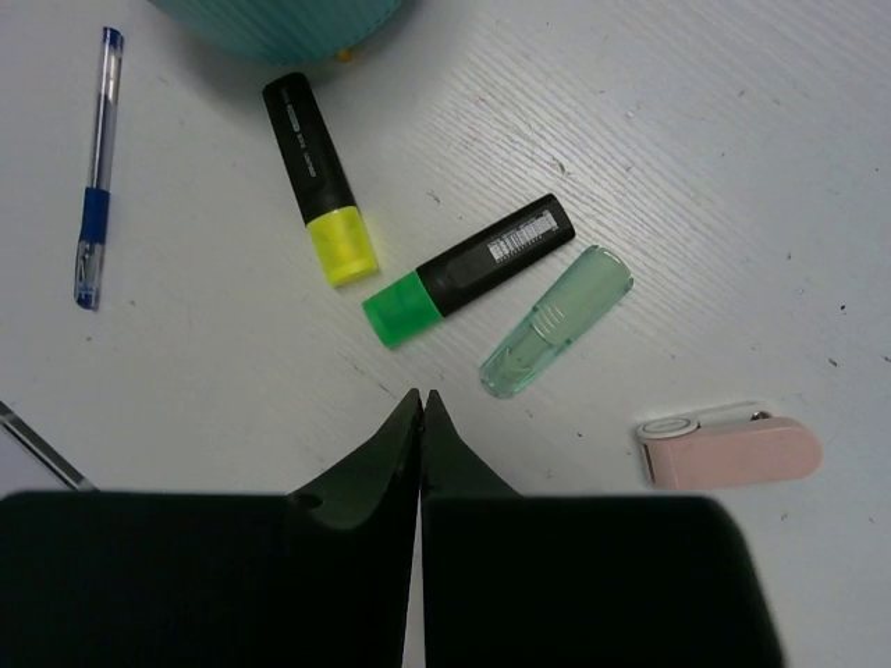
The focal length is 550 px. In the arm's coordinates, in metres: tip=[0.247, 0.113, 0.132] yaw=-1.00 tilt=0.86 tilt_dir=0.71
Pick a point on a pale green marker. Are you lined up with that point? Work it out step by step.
Pale green marker: pixel (592, 285)
Spot straight below the gripper: (473, 367)
Error right in the image ≈ 0.055 m
Error up in the image ≈ 0.040 m
Image right, in the arm's axes = (cos(yaw), sin(yaw)) = (cos(-1.00), sin(-1.00)) = (0.540, -0.841)
Image up, in the arm's axes = (-sin(yaw), cos(yaw)) = (0.841, 0.540)
Move = error right × image right + error up × image up = 0.055 × (0.540, -0.841) + 0.040 × (0.841, 0.540) = (0.063, -0.025) m
Goal = tip + move = (0.247, 0.113) + (0.063, -0.025) = (0.310, 0.088) m
Distance to move = √(0.063² + (-0.025)²) = 0.068 m
Lined up (within 0.02 m)? 0.068 ≥ 0.02, so no
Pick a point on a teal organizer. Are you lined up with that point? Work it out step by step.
Teal organizer: pixel (270, 31)
Spot straight below the gripper: (473, 367)
Error right in the image ≈ -0.079 m
Error up in the image ≈ 0.141 m
Image right, in the arm's axes = (cos(yaw), sin(yaw)) = (cos(-1.00), sin(-1.00)) = (0.540, -0.841)
Image up, in the arm's axes = (-sin(yaw), cos(yaw)) = (0.841, 0.540)
Move = error right × image right + error up × image up = -0.079 × (0.540, -0.841) + 0.141 × (0.841, 0.540) = (0.076, 0.143) m
Goal = tip + move = (0.247, 0.113) + (0.076, 0.143) = (0.323, 0.256) m
Distance to move = √(0.076² + 0.143²) = 0.162 m
Lined up (within 0.02 m)? 0.162 ≥ 0.02, so no
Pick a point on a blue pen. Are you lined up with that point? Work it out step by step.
Blue pen: pixel (93, 223)
Spot straight below the gripper: (473, 367)
Error right in the image ≈ -0.208 m
Error up in the image ≈ 0.074 m
Image right, in the arm's axes = (cos(yaw), sin(yaw)) = (cos(-1.00), sin(-1.00)) = (0.540, -0.841)
Image up, in the arm's axes = (-sin(yaw), cos(yaw)) = (0.841, 0.540)
Move = error right × image right + error up × image up = -0.208 × (0.540, -0.841) + 0.074 × (0.841, 0.540) = (-0.050, 0.215) m
Goal = tip + move = (0.247, 0.113) + (-0.050, 0.215) = (0.197, 0.328) m
Distance to move = √((-0.050)² + 0.215²) = 0.221 m
Lined up (within 0.02 m)? 0.221 ≥ 0.02, so no
